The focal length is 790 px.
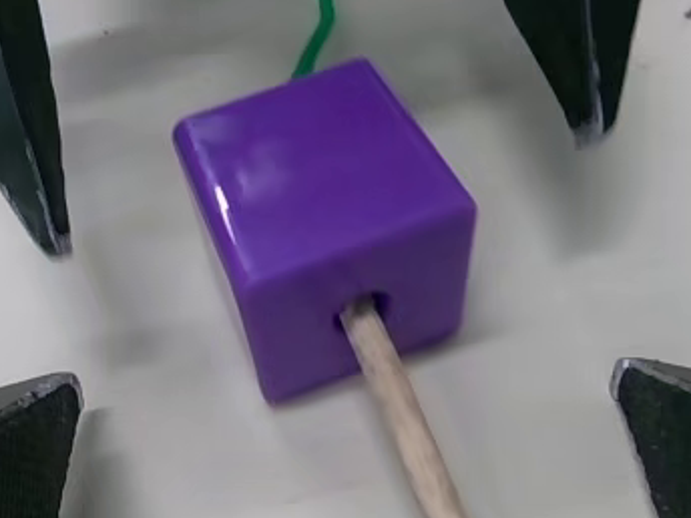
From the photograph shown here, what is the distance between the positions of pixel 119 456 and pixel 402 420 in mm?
41

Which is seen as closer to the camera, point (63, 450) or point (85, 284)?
point (63, 450)

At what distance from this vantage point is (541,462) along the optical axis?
106mm

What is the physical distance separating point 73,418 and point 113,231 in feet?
0.154

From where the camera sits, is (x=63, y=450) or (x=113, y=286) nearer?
(x=63, y=450)

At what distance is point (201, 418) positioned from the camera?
111mm

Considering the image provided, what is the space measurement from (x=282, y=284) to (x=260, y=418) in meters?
0.026

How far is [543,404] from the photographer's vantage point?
0.112 metres

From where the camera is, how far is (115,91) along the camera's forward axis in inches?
6.19

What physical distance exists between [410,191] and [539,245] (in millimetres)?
37

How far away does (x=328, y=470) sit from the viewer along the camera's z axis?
0.347 ft

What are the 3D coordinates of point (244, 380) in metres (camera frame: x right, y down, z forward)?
(-0.015, 0.018, 0.115)

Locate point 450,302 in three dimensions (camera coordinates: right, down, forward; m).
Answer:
(0.014, 0.006, 0.111)

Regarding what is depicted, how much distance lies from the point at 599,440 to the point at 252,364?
50 millimetres

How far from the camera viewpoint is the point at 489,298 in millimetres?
124

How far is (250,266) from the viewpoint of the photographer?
94mm

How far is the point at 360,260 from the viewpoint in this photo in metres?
0.097

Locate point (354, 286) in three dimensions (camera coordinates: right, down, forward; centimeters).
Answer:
(0.1, 0.4, 10.0)

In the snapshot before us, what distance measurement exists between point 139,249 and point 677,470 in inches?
3.38

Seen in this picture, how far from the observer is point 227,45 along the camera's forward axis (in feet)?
0.545
